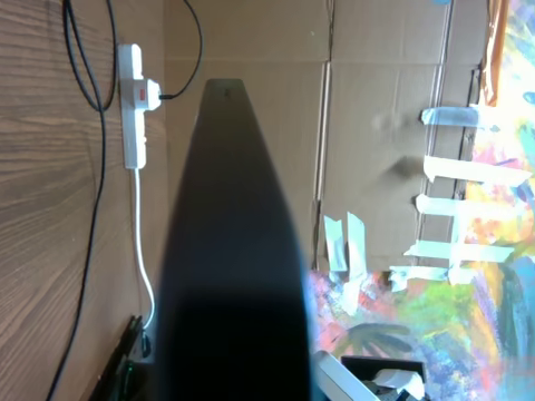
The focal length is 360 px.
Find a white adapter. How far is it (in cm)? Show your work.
Position in the image: (140, 90)
Edge pixels: (136, 44), (144, 163)
Size in the image = √((144 − 136)² + (163 − 44)²) = 119 px
Physical size ≈ 19.8 cm
Distance = focal length × physical size / size in the image = 360 × 19.8 / 119 = 59.9 cm
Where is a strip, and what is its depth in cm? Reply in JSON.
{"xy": [440, 167], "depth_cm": 102.7}
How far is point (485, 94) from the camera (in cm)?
98.9
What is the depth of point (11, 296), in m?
0.31
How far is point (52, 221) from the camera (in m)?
0.38
